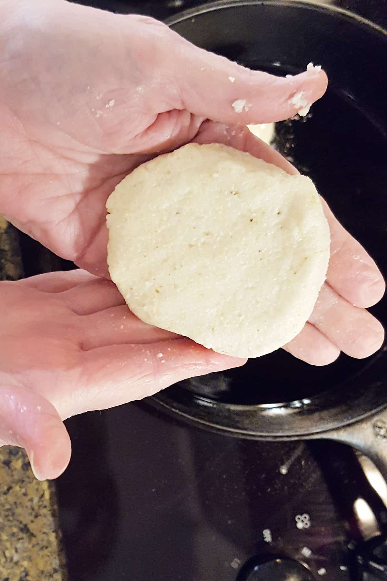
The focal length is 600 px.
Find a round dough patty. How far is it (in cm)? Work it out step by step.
Location: (219, 248)
Edge pixels: (109, 196), (317, 295)
Size in pixels = √((317 - 109)² + (295 - 196)²) = 230 px
Real size ≈ 9.3 cm
Depth = focal length × real size / size in pixels = 600 × 9.3 / 230 = 24.3 cm
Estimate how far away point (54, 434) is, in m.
0.193
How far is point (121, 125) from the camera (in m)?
0.231
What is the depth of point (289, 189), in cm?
23.8
